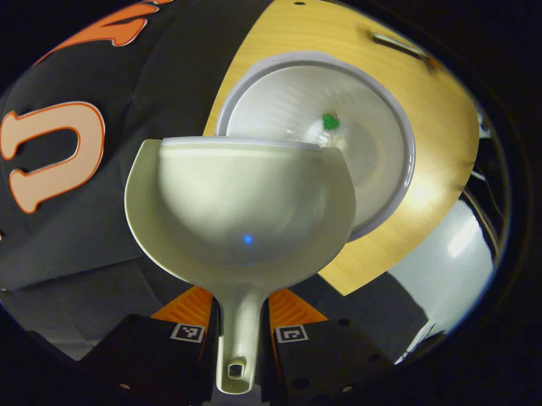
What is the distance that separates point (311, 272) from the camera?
111mm

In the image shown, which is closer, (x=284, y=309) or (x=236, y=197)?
(x=284, y=309)

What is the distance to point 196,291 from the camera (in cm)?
10.0

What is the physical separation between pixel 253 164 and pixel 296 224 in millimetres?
69

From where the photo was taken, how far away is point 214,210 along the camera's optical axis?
147 mm

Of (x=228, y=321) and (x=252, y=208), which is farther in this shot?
(x=252, y=208)

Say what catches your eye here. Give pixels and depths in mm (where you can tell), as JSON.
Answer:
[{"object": "garbage bin", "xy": [397, 135]}, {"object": "green scrap", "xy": [331, 121]}, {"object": "dustpan", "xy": [239, 209], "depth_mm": 151}, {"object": "desk", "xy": [440, 170]}]

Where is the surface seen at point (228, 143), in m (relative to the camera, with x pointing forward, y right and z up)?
(0.142, -0.034, 0.058)

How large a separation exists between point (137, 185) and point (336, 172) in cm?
16.7

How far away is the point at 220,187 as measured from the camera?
147mm

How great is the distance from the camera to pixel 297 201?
159 millimetres

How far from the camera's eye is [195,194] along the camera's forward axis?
0.143m

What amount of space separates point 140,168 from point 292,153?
0.131 metres

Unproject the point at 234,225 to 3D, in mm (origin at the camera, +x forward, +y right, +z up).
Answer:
(150, -31, -22)

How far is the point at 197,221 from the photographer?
0.143 metres

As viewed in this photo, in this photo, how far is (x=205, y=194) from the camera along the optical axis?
145 mm

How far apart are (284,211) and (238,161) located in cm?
6.2
